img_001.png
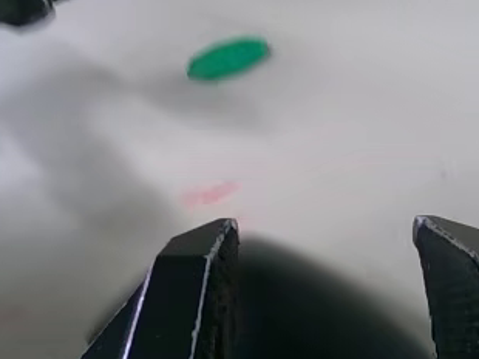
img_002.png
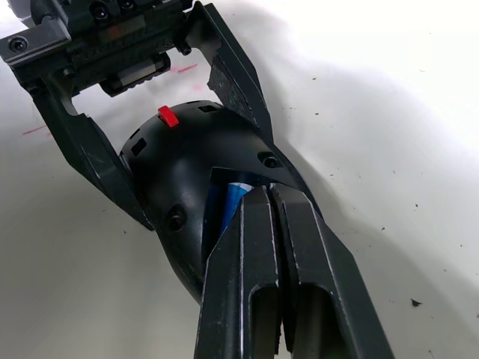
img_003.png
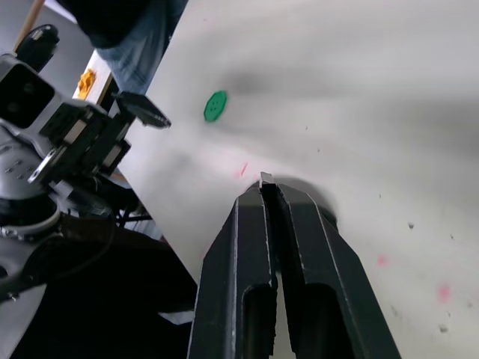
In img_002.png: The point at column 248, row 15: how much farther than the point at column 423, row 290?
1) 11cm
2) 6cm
1
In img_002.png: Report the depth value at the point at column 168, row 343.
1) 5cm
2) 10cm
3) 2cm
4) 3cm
2
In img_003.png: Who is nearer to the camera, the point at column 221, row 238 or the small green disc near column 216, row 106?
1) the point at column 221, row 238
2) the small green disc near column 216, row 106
1
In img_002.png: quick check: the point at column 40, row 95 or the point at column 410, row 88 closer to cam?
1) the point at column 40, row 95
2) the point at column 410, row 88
1
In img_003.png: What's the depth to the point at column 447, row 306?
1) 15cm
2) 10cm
1
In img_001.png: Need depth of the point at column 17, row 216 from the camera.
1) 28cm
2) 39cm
1
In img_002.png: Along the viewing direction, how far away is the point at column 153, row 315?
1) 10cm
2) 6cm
1
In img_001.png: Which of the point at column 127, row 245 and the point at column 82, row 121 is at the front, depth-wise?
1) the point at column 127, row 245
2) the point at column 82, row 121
1
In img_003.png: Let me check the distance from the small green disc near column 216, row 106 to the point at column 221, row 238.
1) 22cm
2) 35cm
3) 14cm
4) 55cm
2
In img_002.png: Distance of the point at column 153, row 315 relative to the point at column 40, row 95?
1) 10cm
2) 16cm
1
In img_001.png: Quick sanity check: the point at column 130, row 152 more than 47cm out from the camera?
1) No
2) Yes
1
